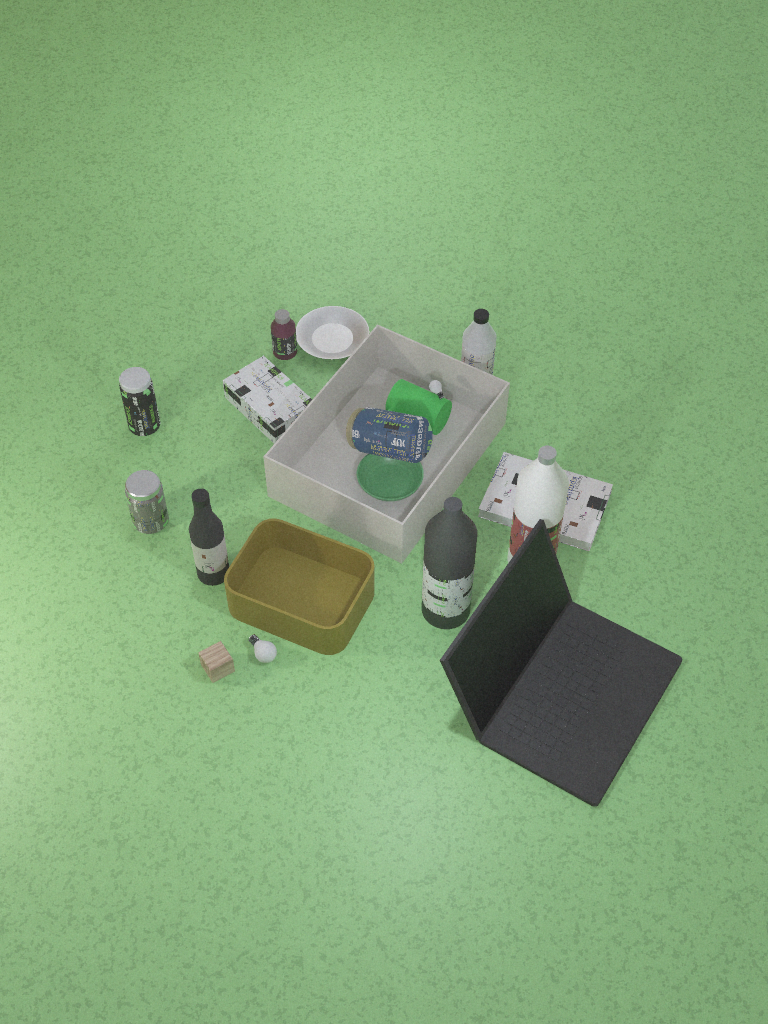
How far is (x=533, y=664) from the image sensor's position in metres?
2.375

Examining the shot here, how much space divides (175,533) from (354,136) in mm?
1220

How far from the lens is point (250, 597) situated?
246.9 cm

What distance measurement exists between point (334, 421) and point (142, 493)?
448 mm

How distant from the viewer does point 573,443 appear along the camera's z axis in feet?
8.833

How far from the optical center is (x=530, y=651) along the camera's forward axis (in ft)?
7.768

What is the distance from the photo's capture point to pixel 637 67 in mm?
3435

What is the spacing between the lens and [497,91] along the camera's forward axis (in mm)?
3375

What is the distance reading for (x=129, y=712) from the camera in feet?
7.646

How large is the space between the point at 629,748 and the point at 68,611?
1016 mm

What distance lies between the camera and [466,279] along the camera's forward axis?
297.2cm

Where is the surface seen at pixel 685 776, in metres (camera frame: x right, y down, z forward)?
(0.500, 0.438, 2.260)

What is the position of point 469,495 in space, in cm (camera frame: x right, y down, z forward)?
(16.4, -3.2, 261.4)

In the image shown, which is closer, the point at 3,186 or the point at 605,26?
the point at 3,186

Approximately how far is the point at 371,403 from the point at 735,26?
1.610m

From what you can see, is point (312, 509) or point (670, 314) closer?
point (312, 509)

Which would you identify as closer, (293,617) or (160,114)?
(293,617)
